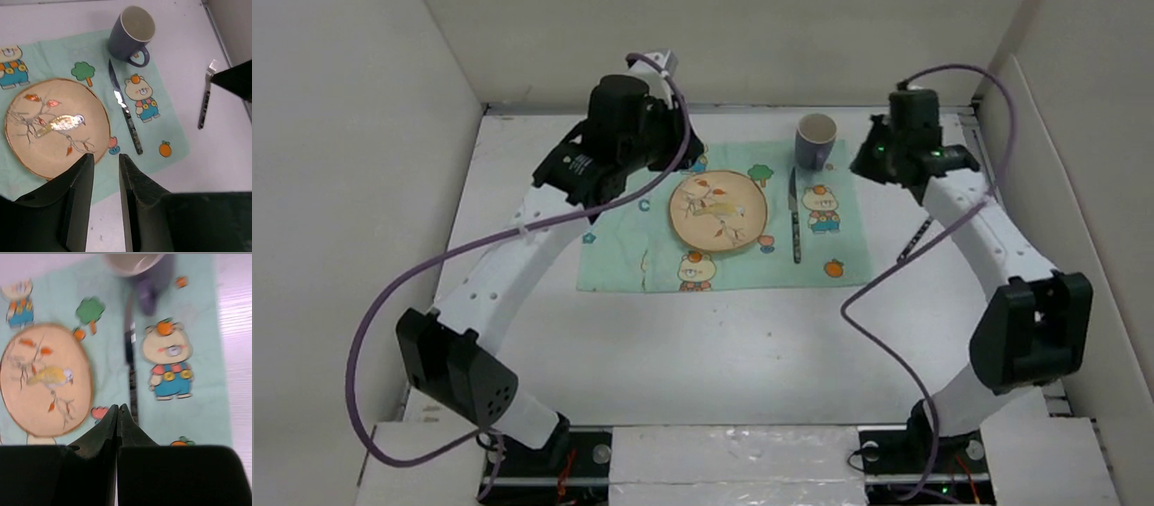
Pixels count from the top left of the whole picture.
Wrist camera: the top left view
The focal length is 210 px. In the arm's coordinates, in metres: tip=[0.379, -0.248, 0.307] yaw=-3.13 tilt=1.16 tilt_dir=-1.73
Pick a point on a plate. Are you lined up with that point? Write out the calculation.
Plate: at (57, 128)
Where the gripper would land if lowered vertically: (55, 176)
Error right in the picture ≈ -0.003 m
Error up in the picture ≈ 0.092 m
Picture right, in the arm's axes = (cos(yaw), sin(yaw)) = (cos(-3.13), sin(-3.13)) = (-1.000, -0.012)
Picture up, in the arm's axes = (-sin(yaw), cos(yaw)) = (0.012, -1.000)
Move = error right × picture right + error up × picture up = -0.003 × (-1.000, -0.012) + 0.092 × (0.012, -1.000) = (0.004, -0.092) m
Goal = tip + move = (0.379, -0.248) + (0.004, -0.092) = (0.383, -0.340) m
Length of the move = √(0.004² + (-0.092)²) = 0.092 m
Lined up (within 0.02 m)? 0.092 ≥ 0.02, so no
